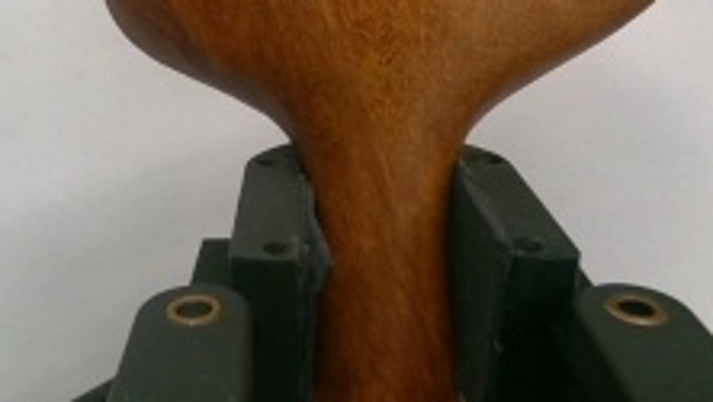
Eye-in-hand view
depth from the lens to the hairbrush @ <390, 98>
0.081 metres
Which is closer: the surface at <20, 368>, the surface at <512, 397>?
The surface at <512, 397>
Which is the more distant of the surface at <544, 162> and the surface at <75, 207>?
The surface at <544, 162>
